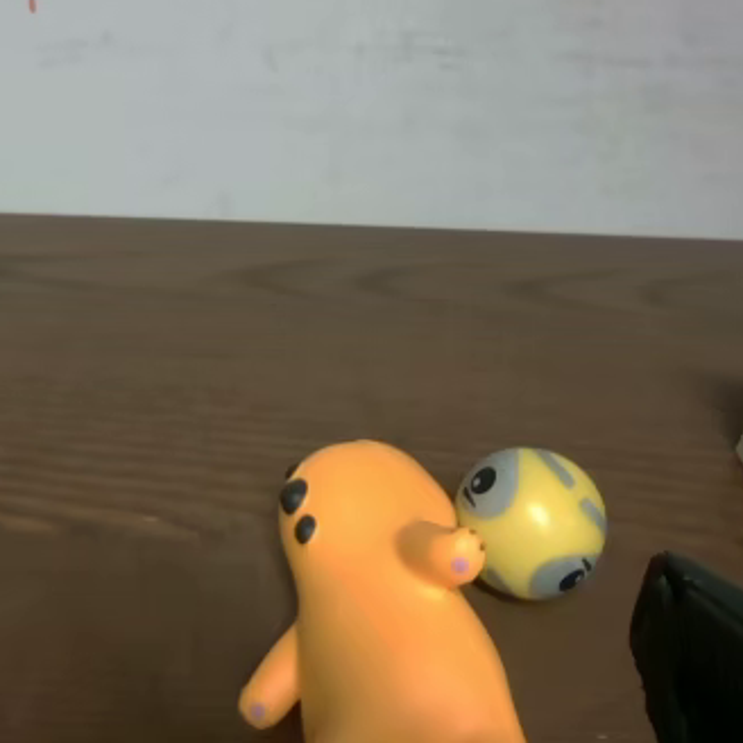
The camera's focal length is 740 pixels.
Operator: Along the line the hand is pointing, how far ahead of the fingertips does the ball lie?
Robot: Something like 14.8 cm.
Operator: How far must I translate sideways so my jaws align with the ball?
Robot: 9.4 cm right.
